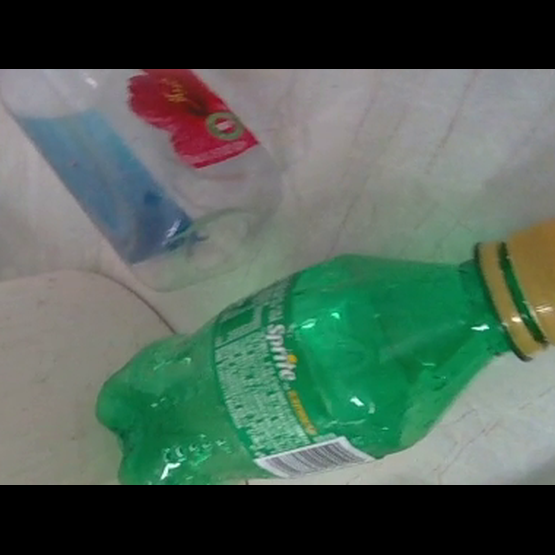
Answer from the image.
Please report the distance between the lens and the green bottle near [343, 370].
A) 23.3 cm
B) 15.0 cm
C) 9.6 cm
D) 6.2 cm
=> B)
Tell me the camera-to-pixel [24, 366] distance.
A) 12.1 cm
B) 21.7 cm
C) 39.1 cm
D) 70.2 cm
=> B)
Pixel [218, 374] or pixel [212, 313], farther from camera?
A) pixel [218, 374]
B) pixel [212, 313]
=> B)
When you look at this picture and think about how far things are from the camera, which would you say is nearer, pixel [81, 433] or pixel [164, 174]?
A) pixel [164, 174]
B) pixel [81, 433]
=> A)
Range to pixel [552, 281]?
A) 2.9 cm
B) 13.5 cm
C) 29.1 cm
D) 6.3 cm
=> B)
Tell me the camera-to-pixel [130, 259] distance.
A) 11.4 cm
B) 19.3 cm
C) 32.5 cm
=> B)
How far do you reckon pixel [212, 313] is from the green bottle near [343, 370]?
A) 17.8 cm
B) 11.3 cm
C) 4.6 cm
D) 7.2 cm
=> B)
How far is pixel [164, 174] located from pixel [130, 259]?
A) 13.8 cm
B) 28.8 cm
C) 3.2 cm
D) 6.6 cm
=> C)
